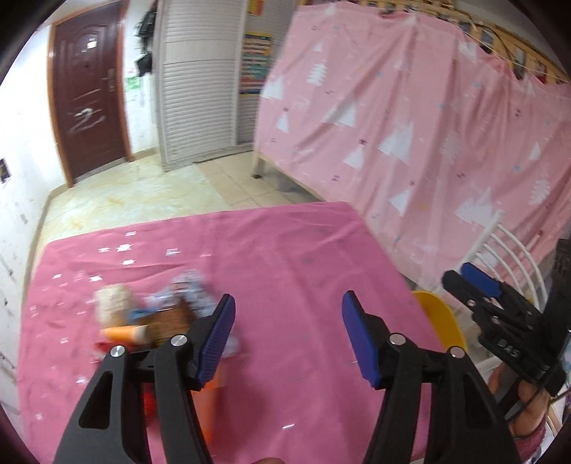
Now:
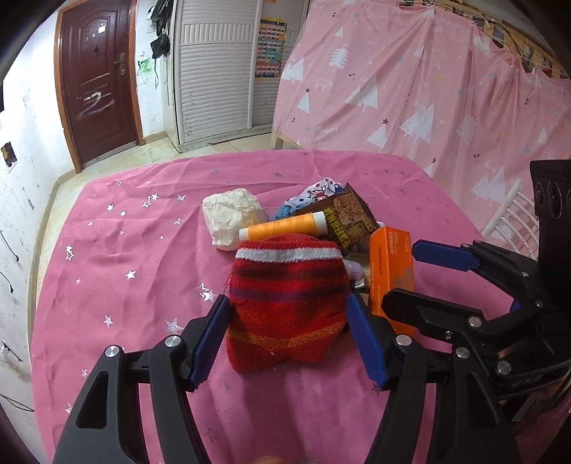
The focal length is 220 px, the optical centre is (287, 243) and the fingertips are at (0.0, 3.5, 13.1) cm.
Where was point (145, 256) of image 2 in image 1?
[71, 326]
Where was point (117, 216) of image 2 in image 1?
[60, 287]
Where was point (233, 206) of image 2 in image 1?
[103, 308]
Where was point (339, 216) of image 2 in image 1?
[162, 329]
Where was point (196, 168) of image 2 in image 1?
[113, 242]
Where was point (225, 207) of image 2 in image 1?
[99, 306]
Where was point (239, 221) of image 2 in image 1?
[107, 320]
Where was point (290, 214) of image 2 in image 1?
[135, 320]
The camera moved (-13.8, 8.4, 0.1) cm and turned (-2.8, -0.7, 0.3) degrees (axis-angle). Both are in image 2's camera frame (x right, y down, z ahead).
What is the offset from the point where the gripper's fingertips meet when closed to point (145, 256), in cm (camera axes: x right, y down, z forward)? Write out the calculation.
Same point in image 1: (71, 326)
Lens distortion: too large to triangulate
Depth by eye ~ 15.8 cm
Right of the camera ~ -12.0 cm
Down from the camera ~ 1.1 cm
Offset = (right, down, depth) - fingertips = (-12.0, 1.1, 15.8) - (0.0, 3.5, 13.1) = (-12.0, -2.4, 2.7) cm
Would the fingertips close on that exact spot? no
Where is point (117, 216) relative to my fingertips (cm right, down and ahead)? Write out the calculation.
Same point in image 1: (60, 287)
Lens distortion: too large to triangulate
Depth by eye ~ 18.2 cm
Right of the camera ~ -18.1 cm
Down from the camera ~ -2.9 cm
Offset = (right, down, depth) - fingertips = (-18.1, -2.9, 18.2) - (0.0, 3.5, 13.1) = (-18.1, -6.4, 5.1) cm
Would the fingertips close on that exact spot? no
